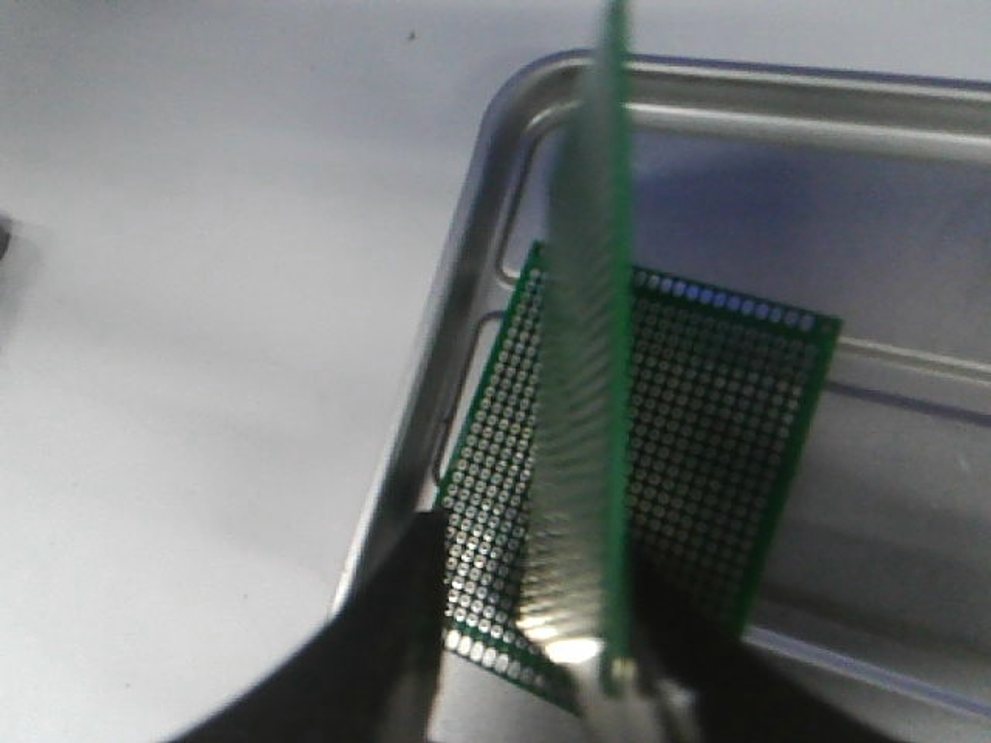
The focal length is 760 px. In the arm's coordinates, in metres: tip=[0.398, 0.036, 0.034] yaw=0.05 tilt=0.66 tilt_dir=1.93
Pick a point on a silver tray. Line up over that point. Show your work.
Silver tray: at (824, 192)
Spot straight below the gripper: (541, 562)
Gap right in the image ≈ 0.056 m
Gap up in the image ≈ 0.066 m
Image right, in the arm's axes = (cos(yaw), sin(yaw)) = (cos(0.05), sin(0.05)) = (0.999, 0.050)
Image up, in the arm's axes = (-sin(yaw), cos(yaw)) = (-0.050, 0.999)
Move = gap right × image right + gap up × image up = 0.056 × (0.999, 0.050) + 0.066 × (-0.050, 0.999) = (0.053, 0.069) m
New position = tip + move = (0.398, 0.036) + (0.053, 0.069) = (0.451, 0.105) m
Length of the move = √(0.053² + 0.069²) = 0.087 m
Lined up before moving (within 0.02 m)? 0.087 ≥ 0.02, so no
